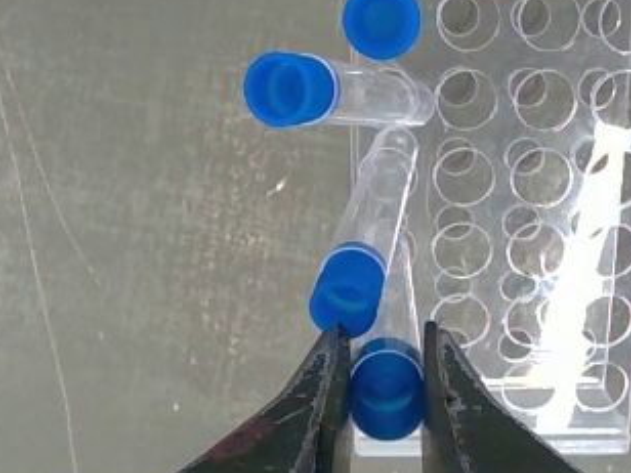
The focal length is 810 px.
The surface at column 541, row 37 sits 8.5in from the camera.
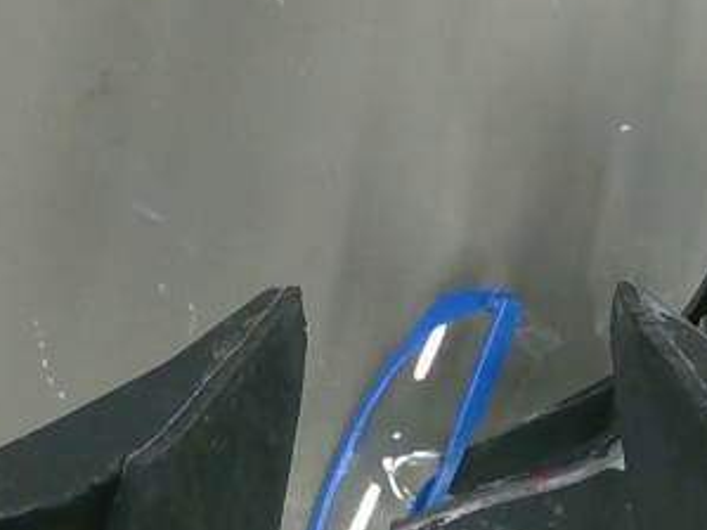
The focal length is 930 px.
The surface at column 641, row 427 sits 4.7in from the camera.
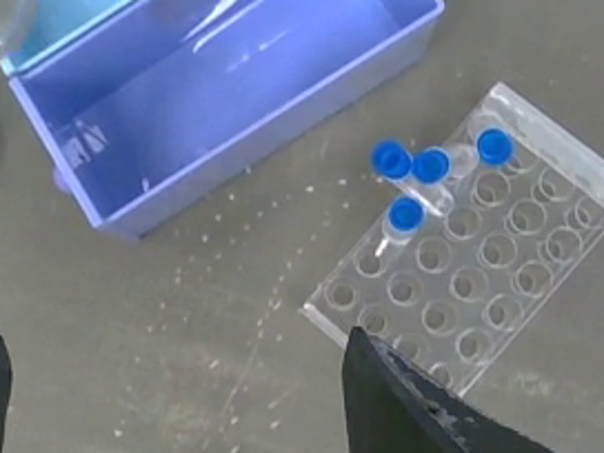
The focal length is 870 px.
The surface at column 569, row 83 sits 16.7in from the camera.
